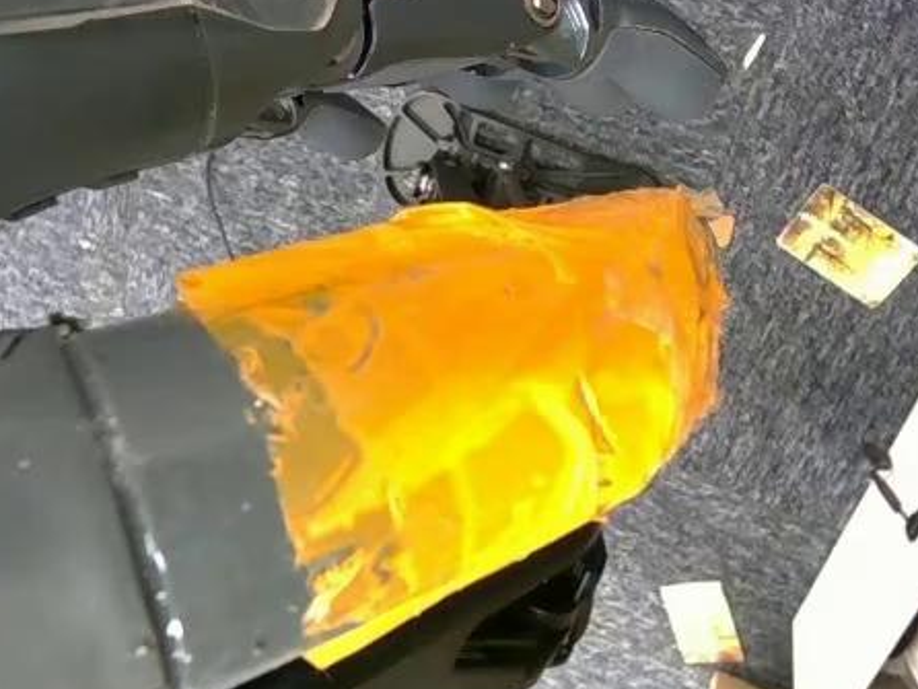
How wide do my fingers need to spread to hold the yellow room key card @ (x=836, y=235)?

Roughly 52 millimeters.

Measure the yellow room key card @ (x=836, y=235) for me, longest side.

Roughly 86 millimeters.

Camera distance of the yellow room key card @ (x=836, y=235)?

Roughly 630 millimeters.

